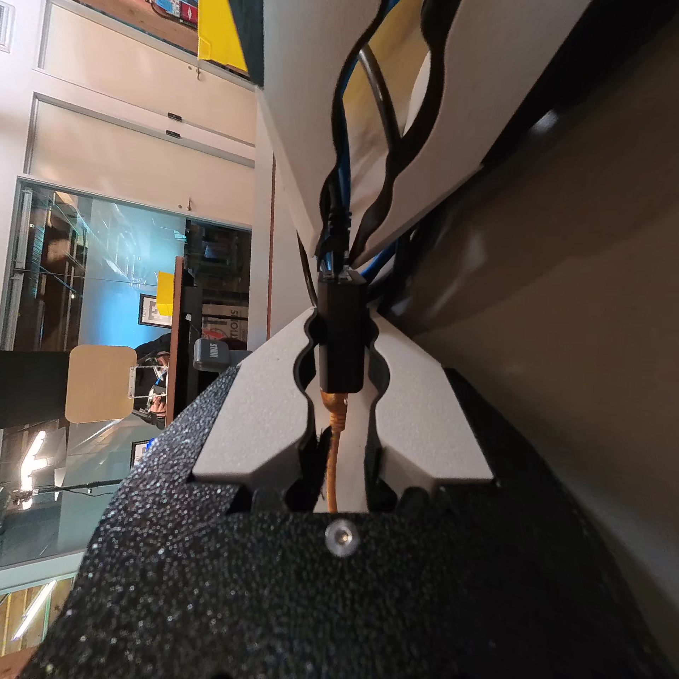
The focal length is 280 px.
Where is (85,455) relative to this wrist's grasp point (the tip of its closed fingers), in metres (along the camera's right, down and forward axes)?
(-2.663, 1.227, 2.829)

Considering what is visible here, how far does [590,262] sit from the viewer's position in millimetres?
77

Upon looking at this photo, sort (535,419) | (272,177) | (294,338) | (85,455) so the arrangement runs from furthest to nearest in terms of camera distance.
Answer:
(85,455), (272,177), (294,338), (535,419)

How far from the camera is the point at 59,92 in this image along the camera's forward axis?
3.079 meters

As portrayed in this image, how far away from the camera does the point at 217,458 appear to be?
0.217ft

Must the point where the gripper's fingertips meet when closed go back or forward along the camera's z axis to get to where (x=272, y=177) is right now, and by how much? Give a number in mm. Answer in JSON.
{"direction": "forward", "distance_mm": 281}

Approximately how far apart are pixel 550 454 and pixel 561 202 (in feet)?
0.244

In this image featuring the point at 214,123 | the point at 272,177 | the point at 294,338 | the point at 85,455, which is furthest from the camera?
the point at 214,123

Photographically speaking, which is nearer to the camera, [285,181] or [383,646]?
[383,646]

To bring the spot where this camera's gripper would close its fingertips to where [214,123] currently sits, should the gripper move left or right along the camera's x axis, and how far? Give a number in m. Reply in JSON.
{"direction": "left", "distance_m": 1.692}

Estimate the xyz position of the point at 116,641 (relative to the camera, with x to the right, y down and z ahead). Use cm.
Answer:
(-3.1, 4.1, 3.9)

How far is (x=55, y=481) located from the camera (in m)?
1.186

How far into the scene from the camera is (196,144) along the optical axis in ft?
12.096

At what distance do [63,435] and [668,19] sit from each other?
1.890 meters

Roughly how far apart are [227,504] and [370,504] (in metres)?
0.123

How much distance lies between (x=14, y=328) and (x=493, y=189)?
425.0cm

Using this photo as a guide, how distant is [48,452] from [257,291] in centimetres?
140.7

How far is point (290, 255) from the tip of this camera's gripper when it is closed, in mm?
199

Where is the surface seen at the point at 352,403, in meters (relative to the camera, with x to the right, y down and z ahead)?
(0.008, 0.042, 0.185)

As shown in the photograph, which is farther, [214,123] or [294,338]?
[214,123]

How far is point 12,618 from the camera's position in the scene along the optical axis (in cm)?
270.4

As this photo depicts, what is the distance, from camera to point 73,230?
3.101 meters

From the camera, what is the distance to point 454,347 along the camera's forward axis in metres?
0.116

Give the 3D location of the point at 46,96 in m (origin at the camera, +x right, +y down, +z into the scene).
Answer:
(-3.103, -2.581, 3.020)

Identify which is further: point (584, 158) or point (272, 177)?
point (272, 177)

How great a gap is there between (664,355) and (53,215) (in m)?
4.502

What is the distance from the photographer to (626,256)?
7.1 cm
